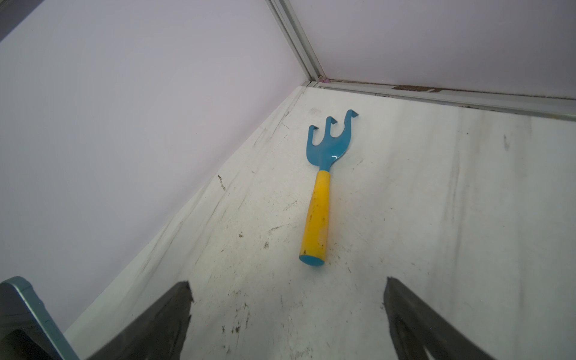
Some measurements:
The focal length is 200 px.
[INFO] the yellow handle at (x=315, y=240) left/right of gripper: right
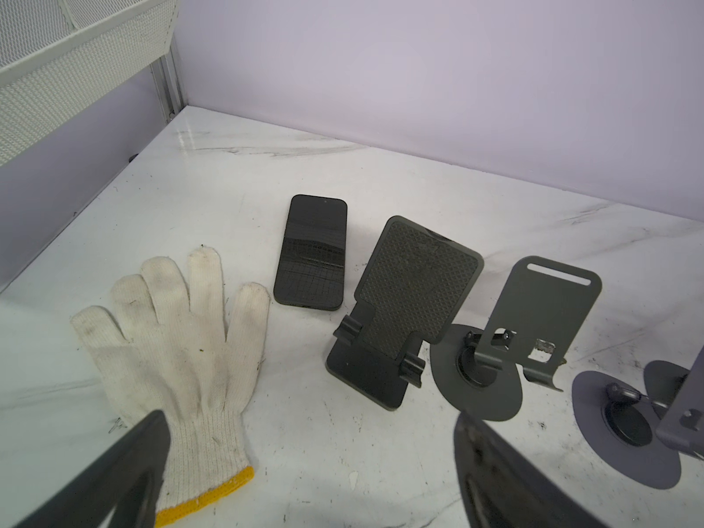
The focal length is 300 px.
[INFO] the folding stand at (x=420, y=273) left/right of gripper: right
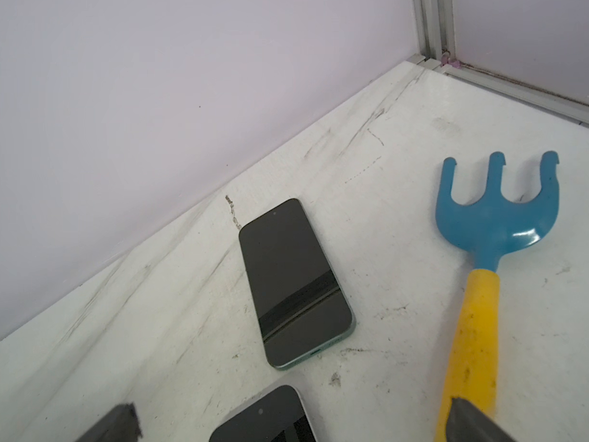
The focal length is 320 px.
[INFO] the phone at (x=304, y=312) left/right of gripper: right
